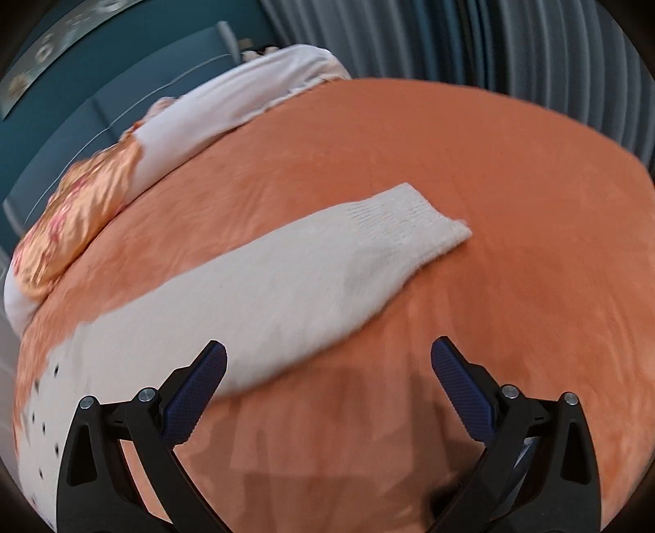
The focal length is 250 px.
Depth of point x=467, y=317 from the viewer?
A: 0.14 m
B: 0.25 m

A

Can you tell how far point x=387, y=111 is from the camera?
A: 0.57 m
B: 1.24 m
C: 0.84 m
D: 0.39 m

D

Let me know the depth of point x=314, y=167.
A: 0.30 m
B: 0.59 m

A

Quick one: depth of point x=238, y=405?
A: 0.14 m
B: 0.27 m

A

